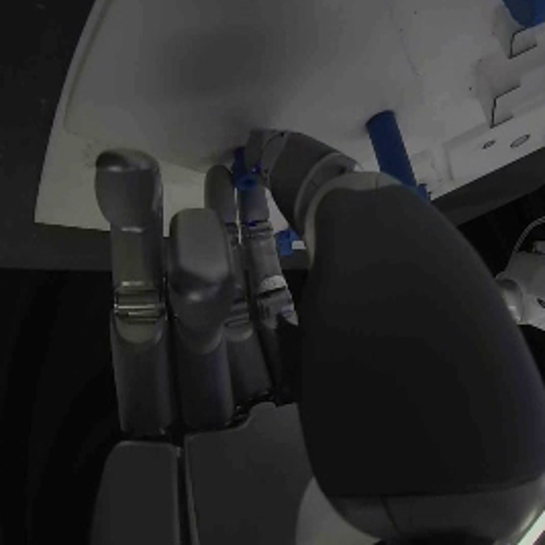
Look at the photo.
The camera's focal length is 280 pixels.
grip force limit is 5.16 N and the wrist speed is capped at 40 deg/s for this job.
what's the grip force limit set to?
5.16 N
How much more distant from the viewpoint is point (135, 131) than point (101, 72)? Measure in centimetres. Tell me briefly.
2.7cm more distance.
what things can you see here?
a grey robot hand, blue plastic pieces, a white board
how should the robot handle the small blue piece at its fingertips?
pinch it gently and keep it steady
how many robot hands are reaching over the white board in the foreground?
there is one robot hand in the foreground.
